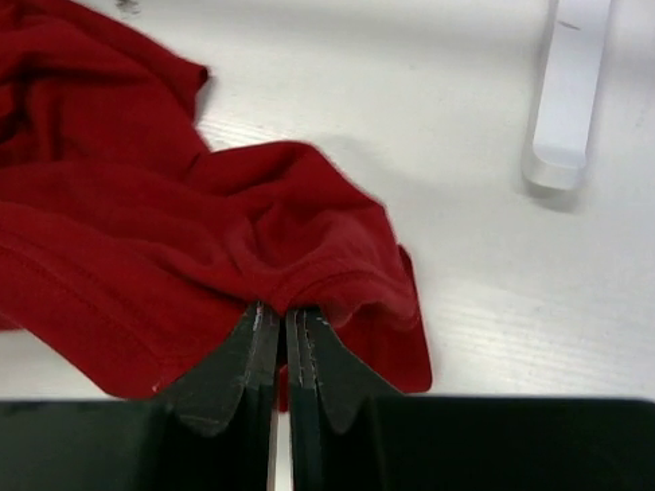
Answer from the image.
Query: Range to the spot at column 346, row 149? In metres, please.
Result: 0.331m or so.
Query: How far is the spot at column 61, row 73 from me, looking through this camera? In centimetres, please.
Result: Looks like 33.4cm.
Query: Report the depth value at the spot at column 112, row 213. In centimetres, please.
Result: 28.0cm, roughly.
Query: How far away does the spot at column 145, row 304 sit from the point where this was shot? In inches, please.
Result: About 6.5in.
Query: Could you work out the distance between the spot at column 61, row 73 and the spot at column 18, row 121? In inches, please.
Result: Close to 1.7in.
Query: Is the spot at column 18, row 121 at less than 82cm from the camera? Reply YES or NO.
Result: YES
